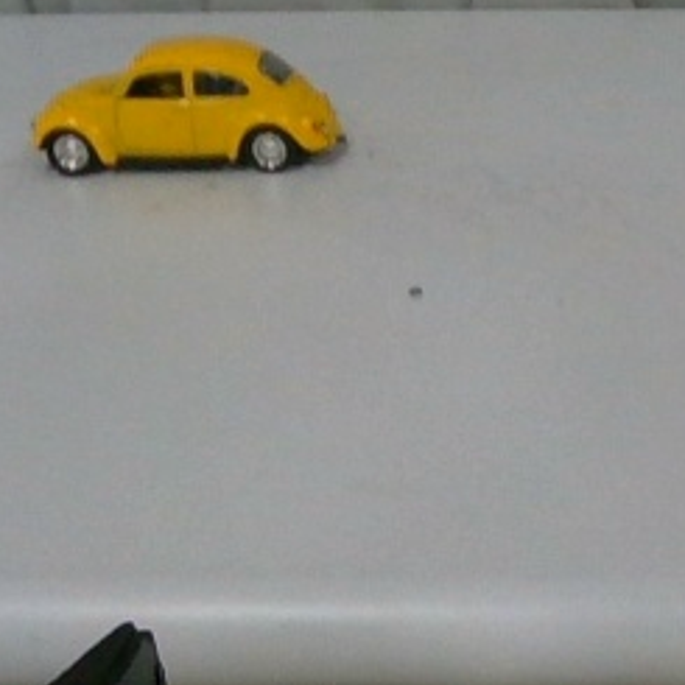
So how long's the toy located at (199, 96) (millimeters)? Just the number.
119
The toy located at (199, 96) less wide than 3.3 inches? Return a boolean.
true
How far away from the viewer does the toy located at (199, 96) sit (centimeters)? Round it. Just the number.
46
